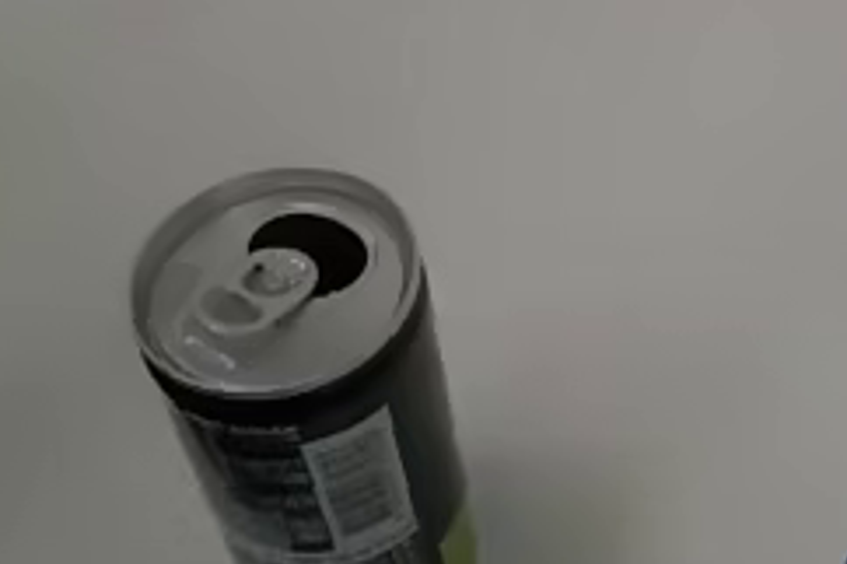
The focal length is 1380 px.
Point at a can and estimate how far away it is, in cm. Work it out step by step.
Location: (302, 418)
Opposite edges: (179, 446), (447, 395)
Size in pixels = sqrt((447 - 179)^2 + (446 - 395)^2) = 273 px
Physical size ≈ 5.0 cm
Distance from the camera = focal length * physical size / size in pixels = 1380 * 5.0 / 273 = 25.3 cm
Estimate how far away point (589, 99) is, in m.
0.407
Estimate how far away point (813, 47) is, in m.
0.406
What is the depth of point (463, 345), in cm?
35.2
